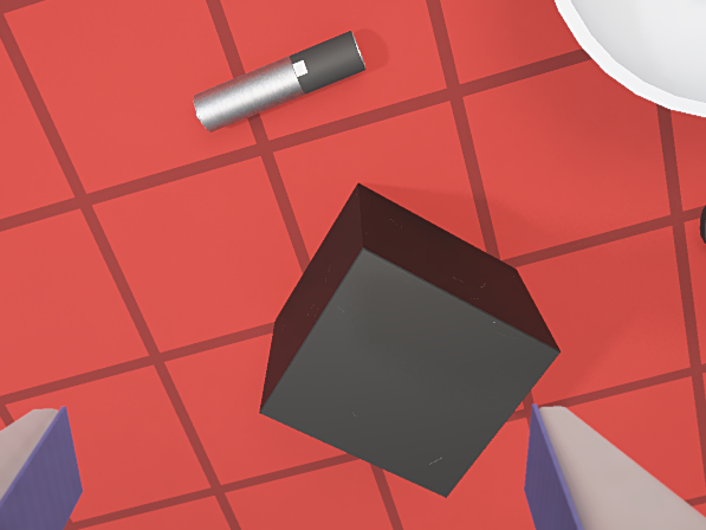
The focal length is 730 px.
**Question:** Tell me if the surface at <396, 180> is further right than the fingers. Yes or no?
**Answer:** Yes

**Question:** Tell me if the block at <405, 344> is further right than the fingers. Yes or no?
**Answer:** Yes

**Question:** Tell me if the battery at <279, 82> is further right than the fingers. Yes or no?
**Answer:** No

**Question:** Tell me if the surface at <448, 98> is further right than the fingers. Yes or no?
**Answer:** Yes

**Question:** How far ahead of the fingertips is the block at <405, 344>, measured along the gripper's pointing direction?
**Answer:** Close to 6.0 centimeters.

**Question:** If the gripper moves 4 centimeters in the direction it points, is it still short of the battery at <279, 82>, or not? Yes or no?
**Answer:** Yes

